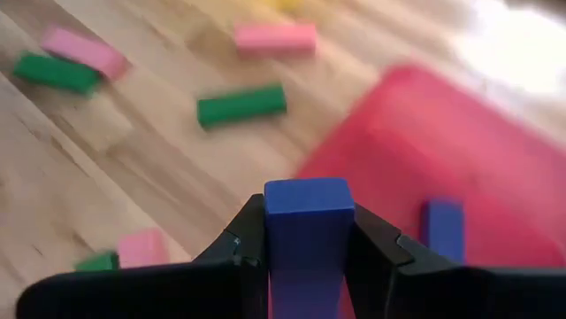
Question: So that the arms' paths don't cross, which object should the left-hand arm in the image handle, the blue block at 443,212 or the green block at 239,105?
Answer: the green block

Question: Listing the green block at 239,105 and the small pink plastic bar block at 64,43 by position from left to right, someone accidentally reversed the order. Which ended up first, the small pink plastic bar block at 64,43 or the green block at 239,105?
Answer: the green block

